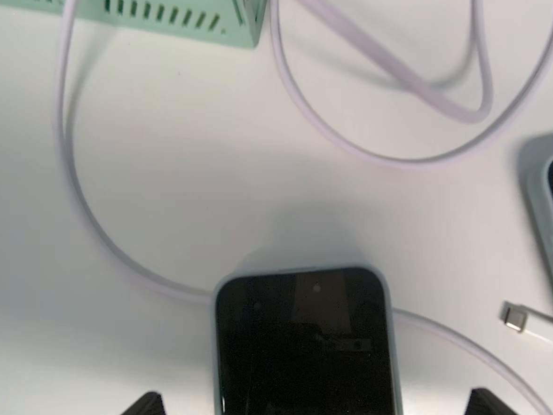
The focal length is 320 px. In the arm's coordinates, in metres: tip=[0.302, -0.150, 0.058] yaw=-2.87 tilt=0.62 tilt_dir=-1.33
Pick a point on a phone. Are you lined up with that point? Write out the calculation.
Phone: at (308, 402)
Going straight down, the gripper lands at: (314, 365)
Error right in the image ≈ -0.002 m
Error up in the image ≈ -0.013 m
Image right, in the arm's axes = (cos(yaw), sin(yaw)) = (cos(-2.87), sin(-2.87)) = (-0.963, -0.268)
Image up, in the arm's axes = (-sin(yaw), cos(yaw)) = (0.268, -0.963)
Move = error right × image right + error up × image up = -0.002 × (-0.963, -0.268) + (-0.013) × (0.268, -0.963) = (-0.002, 0.013) m
Target = tip + move = (0.302, -0.150) + (-0.002, 0.013) = (0.300, -0.137) m
Distance to move = √((-0.002)² + 0.013²) = 0.013 m
Lined up (within 0.02 m)? 0.013 < 0.02, so yes
